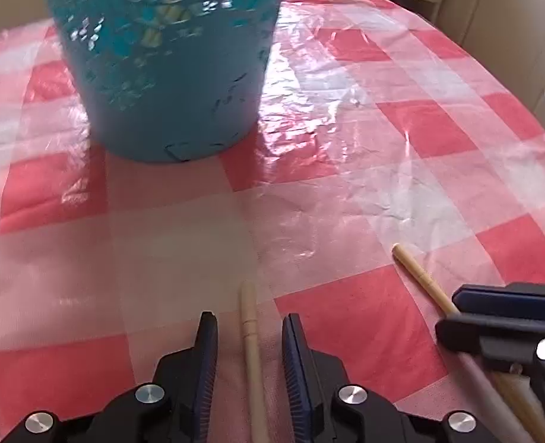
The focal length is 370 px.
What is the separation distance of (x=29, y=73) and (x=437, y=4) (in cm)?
113.4

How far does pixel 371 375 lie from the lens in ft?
0.404

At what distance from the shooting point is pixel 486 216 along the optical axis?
0.182 meters

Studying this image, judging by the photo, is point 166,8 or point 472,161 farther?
point 472,161

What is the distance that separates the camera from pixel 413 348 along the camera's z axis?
13.1cm

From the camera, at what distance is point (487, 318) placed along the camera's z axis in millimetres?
115

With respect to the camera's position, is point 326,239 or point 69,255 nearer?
point 69,255

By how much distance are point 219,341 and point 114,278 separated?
0.049 metres

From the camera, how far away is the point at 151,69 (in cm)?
13.0

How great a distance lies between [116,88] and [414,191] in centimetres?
15.4

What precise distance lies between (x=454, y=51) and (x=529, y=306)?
0.960 ft

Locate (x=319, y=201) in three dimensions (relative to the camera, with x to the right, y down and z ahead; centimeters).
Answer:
(2.2, -0.9, 17.2)

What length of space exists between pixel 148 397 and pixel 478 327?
0.371 ft

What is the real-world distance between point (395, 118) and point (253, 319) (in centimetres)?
16.3

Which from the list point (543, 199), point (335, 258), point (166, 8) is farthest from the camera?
point (543, 199)

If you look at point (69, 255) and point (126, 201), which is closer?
point (69, 255)

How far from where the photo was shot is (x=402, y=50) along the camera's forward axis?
0.947ft

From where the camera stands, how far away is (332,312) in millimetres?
137

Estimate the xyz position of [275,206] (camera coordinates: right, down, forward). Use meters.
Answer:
(0.002, -0.007, 0.167)

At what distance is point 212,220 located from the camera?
15.7 cm

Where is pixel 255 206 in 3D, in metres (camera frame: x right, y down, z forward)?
(-0.008, -0.007, 0.165)

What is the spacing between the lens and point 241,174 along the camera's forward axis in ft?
0.580

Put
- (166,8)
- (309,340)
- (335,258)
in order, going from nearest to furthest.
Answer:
(166,8)
(309,340)
(335,258)
